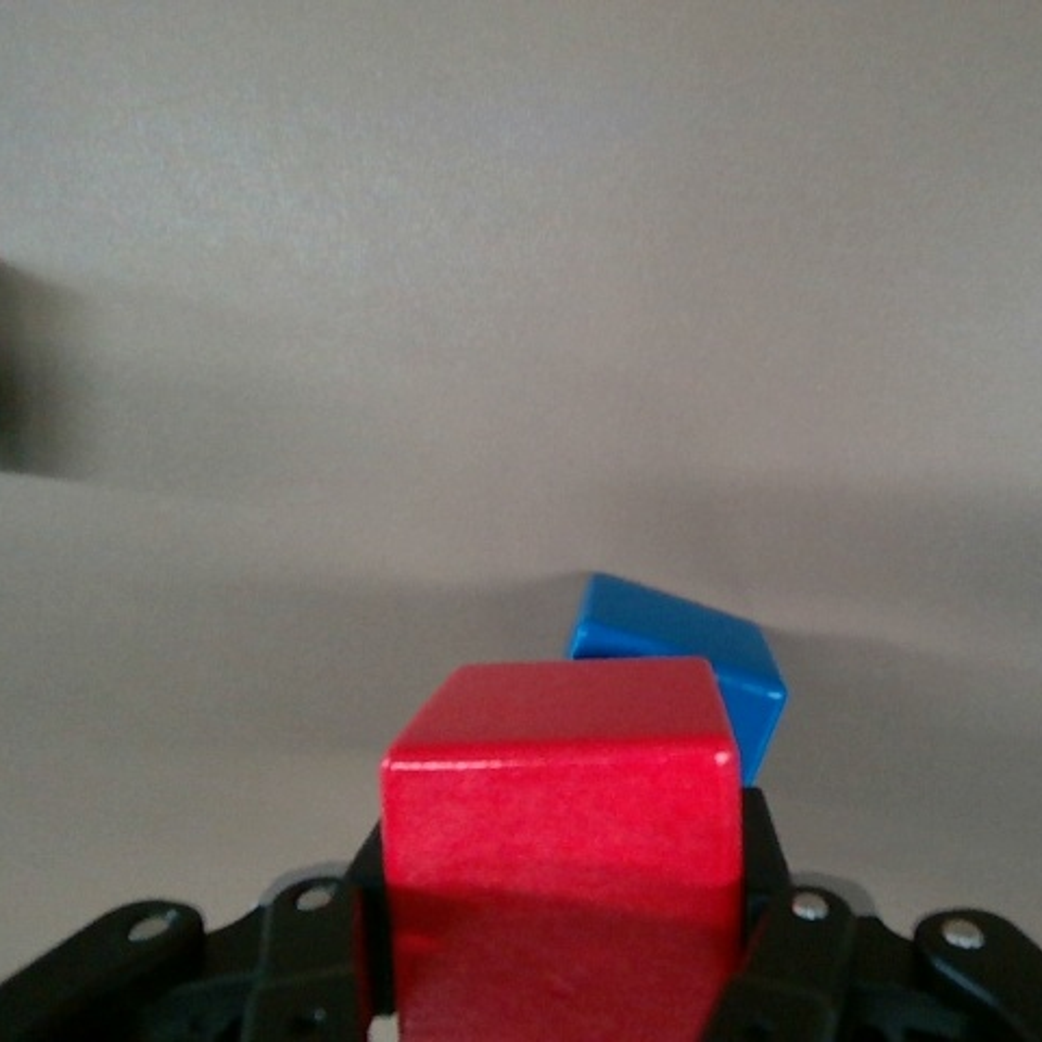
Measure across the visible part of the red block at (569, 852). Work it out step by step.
Actual size ≈ 5.1 cm
Edges: (386, 857), (739, 848)
Size in the image = √((739 - 386)² + (857 - 848)²) = 353 px
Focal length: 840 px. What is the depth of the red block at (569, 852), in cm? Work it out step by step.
Depth = focal length × actual size / size in the image = 840 × 5.1 / 353 = 12.1 cm
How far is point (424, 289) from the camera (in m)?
0.214
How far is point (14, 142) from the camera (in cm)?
20.8
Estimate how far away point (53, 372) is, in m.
0.218
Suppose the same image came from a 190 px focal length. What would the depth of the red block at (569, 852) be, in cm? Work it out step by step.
Depth = focal length × actual size / size in the image = 190 × 5.1 / 353 = 2.7 cm
